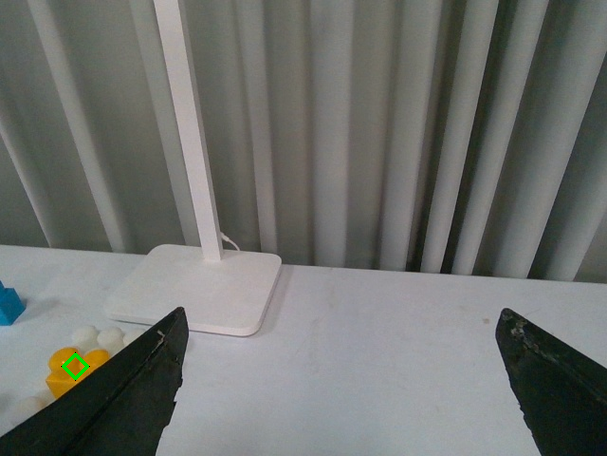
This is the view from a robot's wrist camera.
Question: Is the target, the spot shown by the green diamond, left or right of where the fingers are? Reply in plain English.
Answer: Relative to my fingers, the spot shown by the green diamond is on my left.

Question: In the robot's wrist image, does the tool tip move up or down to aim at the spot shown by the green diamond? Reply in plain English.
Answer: Seen from the hand camera, aiming at the spot shown by the green diamond calls for a shift down.

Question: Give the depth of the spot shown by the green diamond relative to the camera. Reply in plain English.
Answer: The distance between the lens and the spot shown by the green diamond is 40.4 cm.

